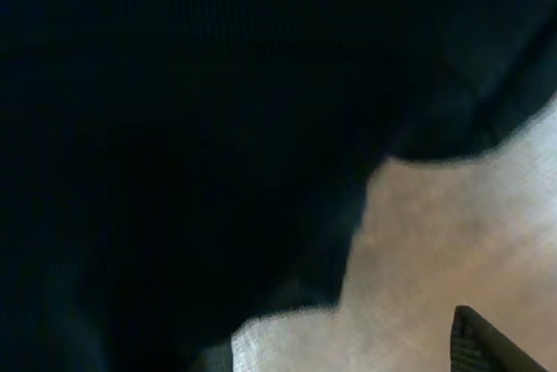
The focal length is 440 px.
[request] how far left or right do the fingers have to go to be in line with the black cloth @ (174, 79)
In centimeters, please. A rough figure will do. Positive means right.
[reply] -3
